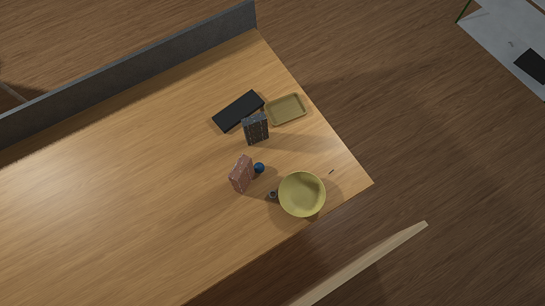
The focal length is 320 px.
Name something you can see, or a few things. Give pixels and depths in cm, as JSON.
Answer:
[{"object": "box", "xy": [238, 111], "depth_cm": 136.1}, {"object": "ball", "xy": [259, 167], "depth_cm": 123.9}]

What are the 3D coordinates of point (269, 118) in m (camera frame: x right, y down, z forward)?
(-0.014, -0.147, 1.350)

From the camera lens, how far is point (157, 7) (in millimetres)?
2461

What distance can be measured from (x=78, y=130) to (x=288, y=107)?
902 mm

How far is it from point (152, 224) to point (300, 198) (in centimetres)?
56.7

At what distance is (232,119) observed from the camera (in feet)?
4.417

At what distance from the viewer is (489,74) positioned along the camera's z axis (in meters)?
2.143

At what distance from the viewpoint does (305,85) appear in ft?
7.060

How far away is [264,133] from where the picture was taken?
1.279m

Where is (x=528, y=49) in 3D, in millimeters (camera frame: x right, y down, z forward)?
(1681, -680, 2110)

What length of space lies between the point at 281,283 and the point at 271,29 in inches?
67.66

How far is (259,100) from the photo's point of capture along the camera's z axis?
1.379 meters

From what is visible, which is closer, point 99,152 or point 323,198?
point 323,198

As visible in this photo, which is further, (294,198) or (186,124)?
(186,124)

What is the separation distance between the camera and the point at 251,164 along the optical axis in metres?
1.155

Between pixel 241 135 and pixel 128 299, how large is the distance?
28.52 inches

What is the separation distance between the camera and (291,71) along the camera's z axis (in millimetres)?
2200

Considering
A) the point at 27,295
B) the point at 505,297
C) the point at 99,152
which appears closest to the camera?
the point at 27,295
